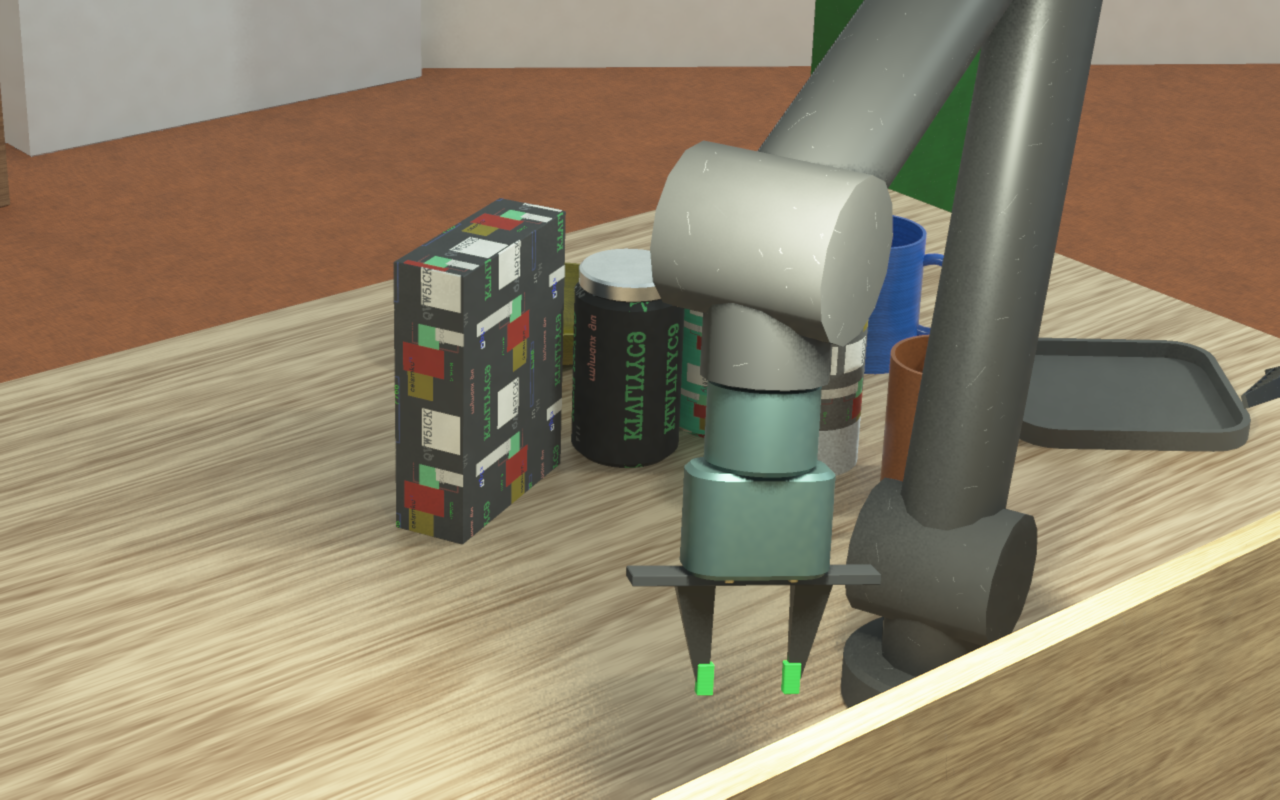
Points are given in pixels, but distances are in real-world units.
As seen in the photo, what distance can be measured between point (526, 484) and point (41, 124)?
2845 mm

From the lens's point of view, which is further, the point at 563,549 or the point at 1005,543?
the point at 563,549

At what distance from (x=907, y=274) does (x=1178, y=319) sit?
12.28 inches

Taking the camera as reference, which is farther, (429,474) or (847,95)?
(429,474)

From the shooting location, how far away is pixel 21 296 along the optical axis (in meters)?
3.801

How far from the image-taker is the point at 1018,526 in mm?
1476

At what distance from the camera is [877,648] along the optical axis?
1.542 meters

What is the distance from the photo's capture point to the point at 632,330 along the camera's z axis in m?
1.794

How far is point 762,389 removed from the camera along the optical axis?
1.199 meters

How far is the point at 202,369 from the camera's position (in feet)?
6.535

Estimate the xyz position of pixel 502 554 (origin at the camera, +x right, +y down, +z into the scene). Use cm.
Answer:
(-9.9, 11.1, 171.5)

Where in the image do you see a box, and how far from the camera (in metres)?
(478,367), 1.688 metres

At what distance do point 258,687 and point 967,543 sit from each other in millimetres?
464

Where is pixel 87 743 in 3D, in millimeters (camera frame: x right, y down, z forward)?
(-341, 212, 1475)

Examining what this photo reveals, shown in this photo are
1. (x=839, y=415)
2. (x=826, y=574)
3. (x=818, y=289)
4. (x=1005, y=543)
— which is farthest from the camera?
(x=839, y=415)

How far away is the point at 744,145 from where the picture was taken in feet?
15.113

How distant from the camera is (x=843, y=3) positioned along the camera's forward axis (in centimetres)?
320.7

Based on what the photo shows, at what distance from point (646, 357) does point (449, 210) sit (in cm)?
246.1
